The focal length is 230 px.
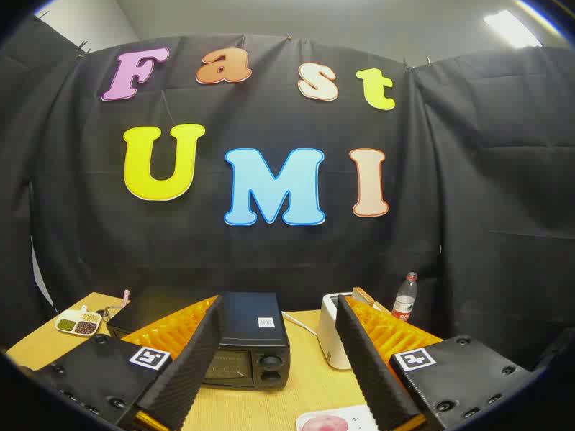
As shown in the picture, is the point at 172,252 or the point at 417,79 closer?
the point at 172,252

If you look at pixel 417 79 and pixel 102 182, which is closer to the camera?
pixel 102 182

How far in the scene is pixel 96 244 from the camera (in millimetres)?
625

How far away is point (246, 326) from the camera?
1.220ft

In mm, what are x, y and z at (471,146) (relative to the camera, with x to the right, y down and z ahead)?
(814, -333, 729)

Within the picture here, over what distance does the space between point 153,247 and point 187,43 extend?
1026 millimetres

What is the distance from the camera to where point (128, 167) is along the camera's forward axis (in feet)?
2.181

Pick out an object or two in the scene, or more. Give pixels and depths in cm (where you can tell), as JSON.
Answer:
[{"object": "toaster oven", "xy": [245, 343], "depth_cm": 31.4}, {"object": "food plate", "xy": [340, 429]}]

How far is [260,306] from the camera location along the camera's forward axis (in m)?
0.459

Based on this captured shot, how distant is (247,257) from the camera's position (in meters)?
0.773

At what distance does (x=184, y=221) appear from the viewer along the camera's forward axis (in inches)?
28.50

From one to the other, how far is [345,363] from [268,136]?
832mm

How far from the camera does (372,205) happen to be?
0.880 m

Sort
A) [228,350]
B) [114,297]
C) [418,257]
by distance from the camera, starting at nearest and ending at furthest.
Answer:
[228,350]
[114,297]
[418,257]

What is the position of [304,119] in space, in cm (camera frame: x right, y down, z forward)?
(6.5, -42.8, 82.8)

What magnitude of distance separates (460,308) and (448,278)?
177 mm

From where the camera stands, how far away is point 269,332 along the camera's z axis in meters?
0.354

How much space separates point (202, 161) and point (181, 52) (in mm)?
638
